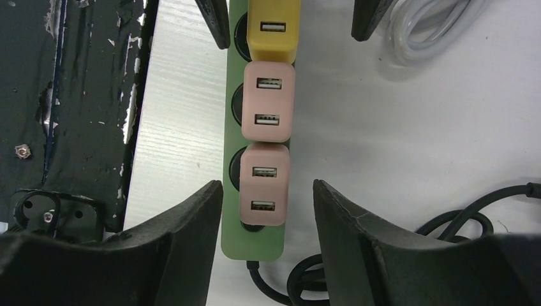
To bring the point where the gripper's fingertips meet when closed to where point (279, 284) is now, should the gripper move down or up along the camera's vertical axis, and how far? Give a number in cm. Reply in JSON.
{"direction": "down", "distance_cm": 9.3}

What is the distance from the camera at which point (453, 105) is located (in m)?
0.212

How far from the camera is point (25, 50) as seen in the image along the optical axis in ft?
0.675

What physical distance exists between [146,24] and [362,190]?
0.211 metres

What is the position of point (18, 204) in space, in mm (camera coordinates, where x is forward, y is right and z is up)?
(218, -199, -40)

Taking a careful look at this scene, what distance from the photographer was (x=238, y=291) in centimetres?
23.3

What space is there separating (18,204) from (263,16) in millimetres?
240

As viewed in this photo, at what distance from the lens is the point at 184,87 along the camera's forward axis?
0.213 m

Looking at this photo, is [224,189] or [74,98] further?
[74,98]

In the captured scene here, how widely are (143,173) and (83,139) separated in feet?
0.175

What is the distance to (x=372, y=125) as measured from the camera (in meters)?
0.215

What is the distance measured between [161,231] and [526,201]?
0.912 ft

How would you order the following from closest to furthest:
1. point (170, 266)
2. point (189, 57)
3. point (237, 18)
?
1. point (170, 266)
2. point (237, 18)
3. point (189, 57)

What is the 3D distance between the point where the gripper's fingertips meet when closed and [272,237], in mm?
64

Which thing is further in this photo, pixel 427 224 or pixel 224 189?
pixel 427 224

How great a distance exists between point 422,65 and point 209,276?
0.679 feet

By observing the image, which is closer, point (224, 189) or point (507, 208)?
point (224, 189)

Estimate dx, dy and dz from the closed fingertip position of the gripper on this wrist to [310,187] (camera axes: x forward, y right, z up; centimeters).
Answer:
(7.2, 3.5, -1.0)

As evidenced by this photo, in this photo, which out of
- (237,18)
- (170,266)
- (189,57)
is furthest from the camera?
(189,57)

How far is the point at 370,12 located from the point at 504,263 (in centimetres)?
11.3

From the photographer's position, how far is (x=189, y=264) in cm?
8.9

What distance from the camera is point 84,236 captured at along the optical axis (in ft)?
0.723

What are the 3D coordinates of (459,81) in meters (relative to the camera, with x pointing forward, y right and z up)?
(0.210, 0.146, 0.055)

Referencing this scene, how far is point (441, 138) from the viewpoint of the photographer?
21.6cm

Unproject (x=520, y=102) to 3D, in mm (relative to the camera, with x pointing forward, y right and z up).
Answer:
(211, 195, 40)

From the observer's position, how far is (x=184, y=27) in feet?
0.680

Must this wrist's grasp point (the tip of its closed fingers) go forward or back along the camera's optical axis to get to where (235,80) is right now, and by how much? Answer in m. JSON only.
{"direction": "forward", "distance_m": 0.031}
